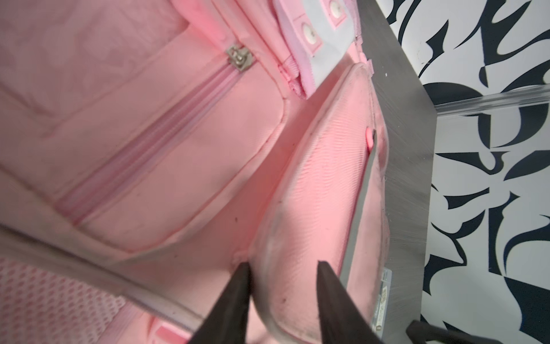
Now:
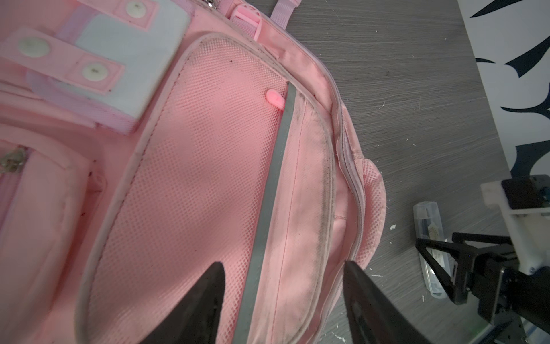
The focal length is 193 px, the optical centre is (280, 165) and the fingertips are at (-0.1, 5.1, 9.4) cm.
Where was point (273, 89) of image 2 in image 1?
[369, 129]
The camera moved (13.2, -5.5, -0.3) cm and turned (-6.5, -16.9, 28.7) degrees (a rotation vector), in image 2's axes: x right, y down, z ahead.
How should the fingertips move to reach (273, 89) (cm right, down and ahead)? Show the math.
In image 1: (369, 129)
Lens distortion: small
With the camera's turn undone = (369, 129) rotated by (6.5, 16.9, -28.7) degrees = (411, 33)
Parallax in x = 411 − 273 = 138 px
Pixels from centre = 411 − 280 = 131 px
Depth = (focal length × move right − pixels from centre × move ahead) ÷ parallax = (193 × 13.2 − 131 × (-0.3)) ÷ 138 = (2547.6 − (-39.3)) ÷ 138 = 2586.9 ÷ 138 = 18.7 cm
Right of the camera ≈ -0.8 cm
Down from the camera ≈ -6.9 cm
Offset = (right, down, depth) − fingertips = (-0.8, -6.9, 18.7) − (-0.1, 5.1, 9.4) = (-0.7, -12.0, 9.3) cm
Between the fingers? no
